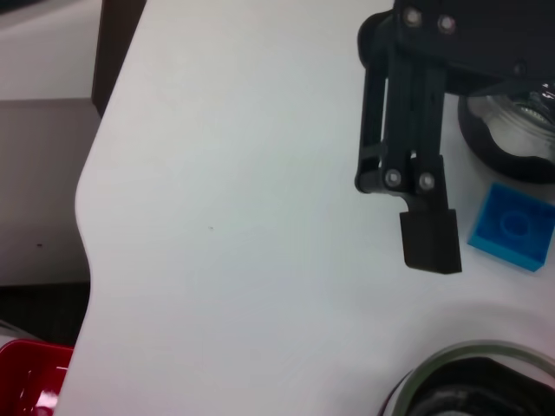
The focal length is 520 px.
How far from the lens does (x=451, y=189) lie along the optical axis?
256 mm

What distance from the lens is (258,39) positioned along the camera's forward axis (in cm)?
29.9

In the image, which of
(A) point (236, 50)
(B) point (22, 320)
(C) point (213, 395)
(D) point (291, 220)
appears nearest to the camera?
(C) point (213, 395)

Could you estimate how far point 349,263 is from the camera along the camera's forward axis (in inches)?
9.37

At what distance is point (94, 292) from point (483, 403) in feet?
0.536

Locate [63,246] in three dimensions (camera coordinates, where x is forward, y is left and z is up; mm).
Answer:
(834, 345, -56)

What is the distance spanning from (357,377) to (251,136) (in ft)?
0.419

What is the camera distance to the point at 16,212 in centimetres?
73.6

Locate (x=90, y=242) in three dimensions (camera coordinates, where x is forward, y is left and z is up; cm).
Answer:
(24.2, 8.8, -1.4)

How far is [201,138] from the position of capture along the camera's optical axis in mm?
268

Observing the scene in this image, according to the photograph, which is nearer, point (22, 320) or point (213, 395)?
point (213, 395)

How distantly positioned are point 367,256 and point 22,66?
477 mm

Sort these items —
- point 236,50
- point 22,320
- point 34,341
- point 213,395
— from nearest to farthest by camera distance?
point 213,395 → point 236,50 → point 34,341 → point 22,320

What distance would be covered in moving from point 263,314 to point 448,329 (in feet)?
0.260

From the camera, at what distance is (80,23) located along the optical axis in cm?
58.4

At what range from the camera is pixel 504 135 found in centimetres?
23.4

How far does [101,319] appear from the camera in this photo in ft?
0.740

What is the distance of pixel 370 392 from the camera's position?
0.213 m

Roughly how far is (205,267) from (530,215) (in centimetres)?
14.8

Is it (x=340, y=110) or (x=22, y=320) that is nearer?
(x=340, y=110)

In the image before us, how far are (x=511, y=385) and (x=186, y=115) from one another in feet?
0.632

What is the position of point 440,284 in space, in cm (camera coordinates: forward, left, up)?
(23.4, -7.0, -3.3)

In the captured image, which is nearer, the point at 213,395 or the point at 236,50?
the point at 213,395
